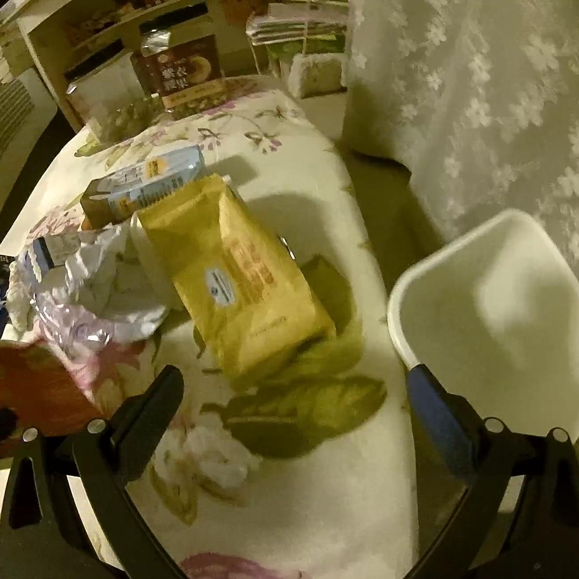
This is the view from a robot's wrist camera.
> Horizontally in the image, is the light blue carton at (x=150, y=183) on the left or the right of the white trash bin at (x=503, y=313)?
left
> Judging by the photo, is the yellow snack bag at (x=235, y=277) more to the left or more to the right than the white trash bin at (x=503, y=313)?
left
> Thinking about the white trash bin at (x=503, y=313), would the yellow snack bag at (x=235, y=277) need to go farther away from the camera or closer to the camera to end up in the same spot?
farther
